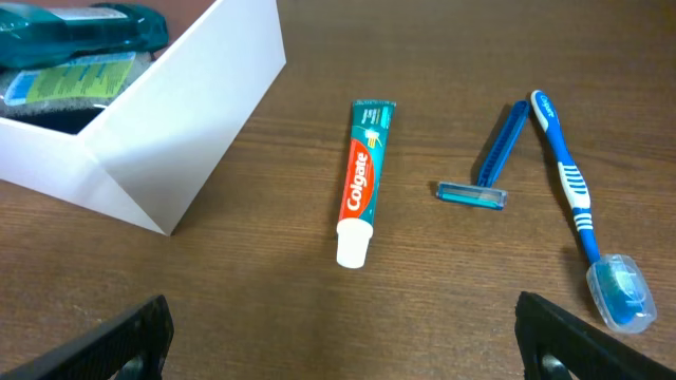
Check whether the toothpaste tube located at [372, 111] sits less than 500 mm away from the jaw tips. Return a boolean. True
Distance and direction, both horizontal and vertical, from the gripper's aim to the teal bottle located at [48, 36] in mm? 196 mm left; 70 mm up
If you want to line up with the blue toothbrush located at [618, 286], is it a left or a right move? Right
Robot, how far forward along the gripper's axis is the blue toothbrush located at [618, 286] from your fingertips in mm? About 66 mm
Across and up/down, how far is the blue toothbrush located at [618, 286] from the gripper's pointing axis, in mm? 144 mm right; 46 mm down
